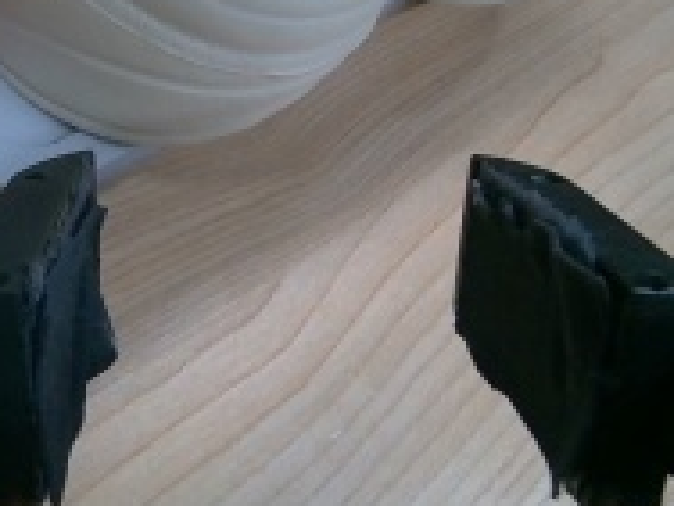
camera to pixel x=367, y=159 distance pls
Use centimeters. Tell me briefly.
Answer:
Maybe 20.6 cm.
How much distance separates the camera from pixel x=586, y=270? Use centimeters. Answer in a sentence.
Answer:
It's about 8.3 cm away.
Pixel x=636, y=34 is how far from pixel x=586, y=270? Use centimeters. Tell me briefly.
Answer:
Around 23.9 cm, point to point.
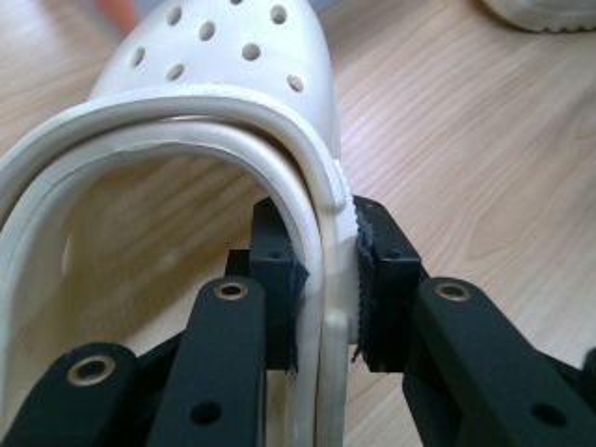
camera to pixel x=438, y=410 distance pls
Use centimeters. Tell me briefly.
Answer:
Maybe 7.0 cm.
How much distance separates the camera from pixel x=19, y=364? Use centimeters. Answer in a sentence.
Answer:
It's about 9.5 cm away.
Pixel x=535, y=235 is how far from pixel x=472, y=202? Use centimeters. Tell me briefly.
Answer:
Around 3.9 cm, point to point.
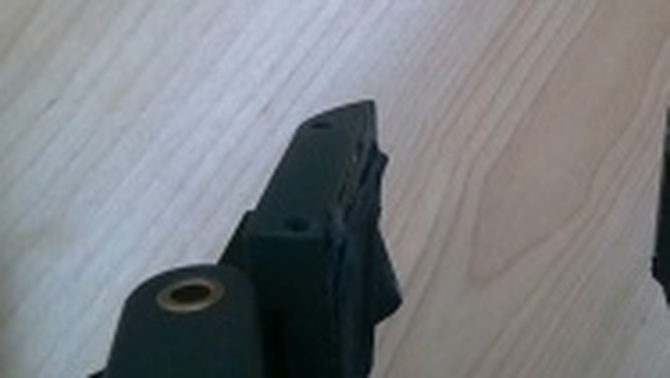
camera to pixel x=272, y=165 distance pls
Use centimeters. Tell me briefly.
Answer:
Maybe 16.7 cm.
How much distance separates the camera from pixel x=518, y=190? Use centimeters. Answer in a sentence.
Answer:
It's about 17.1 cm away.
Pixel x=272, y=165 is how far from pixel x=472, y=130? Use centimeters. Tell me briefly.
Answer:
Around 4.5 cm, point to point.
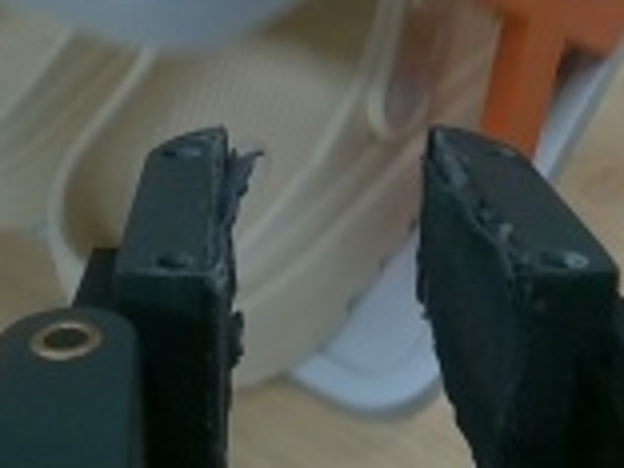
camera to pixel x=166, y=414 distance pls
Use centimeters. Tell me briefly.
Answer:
Maybe 8.0 cm.
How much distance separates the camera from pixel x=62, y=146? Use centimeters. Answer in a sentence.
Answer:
It's about 28.2 cm away.
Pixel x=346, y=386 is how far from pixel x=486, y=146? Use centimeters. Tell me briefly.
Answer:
Around 15.7 cm, point to point.
